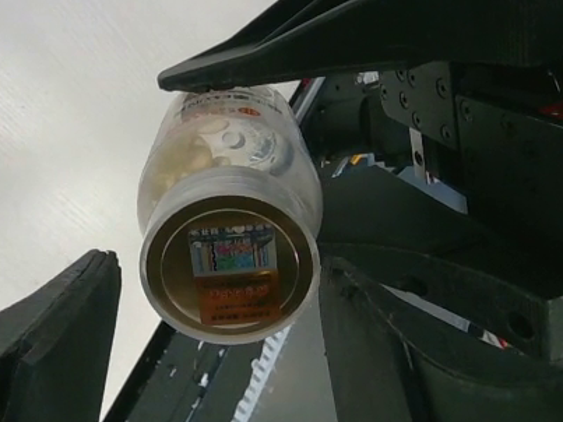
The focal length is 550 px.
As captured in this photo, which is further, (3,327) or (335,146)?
(335,146)

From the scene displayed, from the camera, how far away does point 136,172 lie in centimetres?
43.8

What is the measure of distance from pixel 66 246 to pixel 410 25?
329 millimetres

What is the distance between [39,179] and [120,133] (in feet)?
0.260

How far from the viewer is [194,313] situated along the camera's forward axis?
0.411ft

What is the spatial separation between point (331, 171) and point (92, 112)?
294 millimetres

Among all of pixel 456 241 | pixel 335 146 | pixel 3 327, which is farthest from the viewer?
pixel 335 146

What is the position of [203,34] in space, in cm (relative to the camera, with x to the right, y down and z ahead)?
(-7.3, -16.4, 49.8)

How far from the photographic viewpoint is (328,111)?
0.599 metres

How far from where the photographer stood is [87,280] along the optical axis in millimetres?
112

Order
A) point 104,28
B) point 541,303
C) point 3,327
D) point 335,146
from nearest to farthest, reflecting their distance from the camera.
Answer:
1. point 3,327
2. point 541,303
3. point 104,28
4. point 335,146

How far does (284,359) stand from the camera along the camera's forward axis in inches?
22.44

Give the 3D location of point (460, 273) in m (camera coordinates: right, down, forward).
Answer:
(0.049, 0.017, 0.156)

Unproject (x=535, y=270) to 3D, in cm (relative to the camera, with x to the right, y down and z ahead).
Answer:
(6.6, 1.5, 14.9)

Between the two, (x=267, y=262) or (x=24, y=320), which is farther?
(x=267, y=262)

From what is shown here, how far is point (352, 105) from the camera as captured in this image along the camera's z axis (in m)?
0.584

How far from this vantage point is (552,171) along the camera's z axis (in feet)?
0.441

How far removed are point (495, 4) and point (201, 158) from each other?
74 millimetres

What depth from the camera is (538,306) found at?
140 mm

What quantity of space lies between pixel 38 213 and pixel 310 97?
34.1cm

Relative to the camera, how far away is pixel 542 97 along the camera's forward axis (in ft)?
0.454

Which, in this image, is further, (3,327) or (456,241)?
(456,241)

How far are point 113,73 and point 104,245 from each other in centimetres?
13.6
